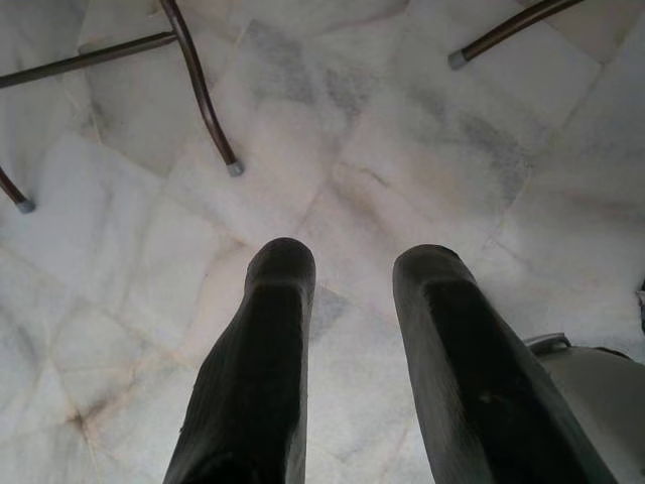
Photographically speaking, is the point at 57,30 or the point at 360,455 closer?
the point at 360,455

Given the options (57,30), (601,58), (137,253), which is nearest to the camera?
(601,58)

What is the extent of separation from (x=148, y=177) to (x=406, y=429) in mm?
584

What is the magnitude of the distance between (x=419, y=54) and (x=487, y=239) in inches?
11.59

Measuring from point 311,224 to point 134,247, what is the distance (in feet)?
1.050

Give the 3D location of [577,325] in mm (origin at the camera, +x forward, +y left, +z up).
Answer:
(567, -350, -116)

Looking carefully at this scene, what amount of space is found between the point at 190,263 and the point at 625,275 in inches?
25.43

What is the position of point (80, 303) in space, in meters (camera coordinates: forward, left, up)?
(0.738, 0.441, -0.111)

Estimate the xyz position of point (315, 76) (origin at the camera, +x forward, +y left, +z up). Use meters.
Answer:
(0.650, 0.015, 0.261)

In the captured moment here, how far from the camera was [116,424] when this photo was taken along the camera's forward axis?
0.712 meters

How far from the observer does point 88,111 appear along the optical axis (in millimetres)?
762

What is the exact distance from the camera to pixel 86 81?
2.525ft

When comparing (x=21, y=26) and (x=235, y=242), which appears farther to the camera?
(x=21, y=26)

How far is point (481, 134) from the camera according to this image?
0.602 meters

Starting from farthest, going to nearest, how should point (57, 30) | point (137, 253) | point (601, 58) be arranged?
point (57, 30)
point (137, 253)
point (601, 58)

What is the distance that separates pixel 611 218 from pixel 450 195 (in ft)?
0.712

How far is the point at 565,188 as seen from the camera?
1.899 ft

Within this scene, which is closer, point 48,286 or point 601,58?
point 601,58

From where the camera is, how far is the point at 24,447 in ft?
2.480

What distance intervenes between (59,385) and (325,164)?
620mm

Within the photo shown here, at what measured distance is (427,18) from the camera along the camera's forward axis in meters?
0.618

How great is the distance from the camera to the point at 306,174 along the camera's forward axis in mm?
649

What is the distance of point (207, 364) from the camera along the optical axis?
0.083 metres
